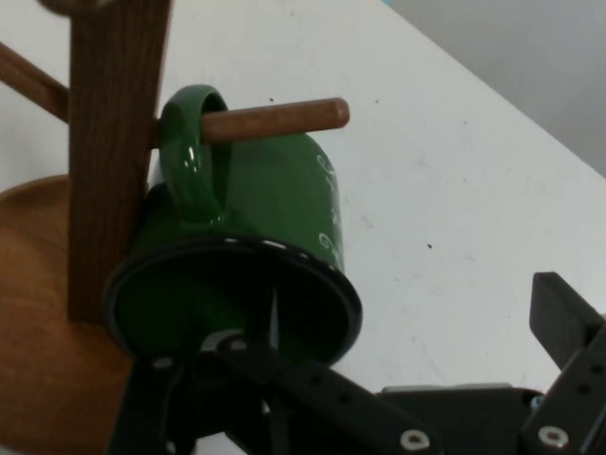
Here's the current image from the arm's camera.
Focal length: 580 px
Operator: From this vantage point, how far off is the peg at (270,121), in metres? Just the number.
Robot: 0.171
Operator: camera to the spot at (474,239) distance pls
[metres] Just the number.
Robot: 0.409
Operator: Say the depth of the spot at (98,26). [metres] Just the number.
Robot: 0.155
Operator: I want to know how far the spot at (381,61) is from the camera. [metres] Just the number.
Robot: 0.508
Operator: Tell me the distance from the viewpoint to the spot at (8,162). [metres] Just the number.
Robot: 0.319
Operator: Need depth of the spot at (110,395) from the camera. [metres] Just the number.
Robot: 0.246
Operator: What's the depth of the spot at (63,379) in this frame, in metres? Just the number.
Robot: 0.244
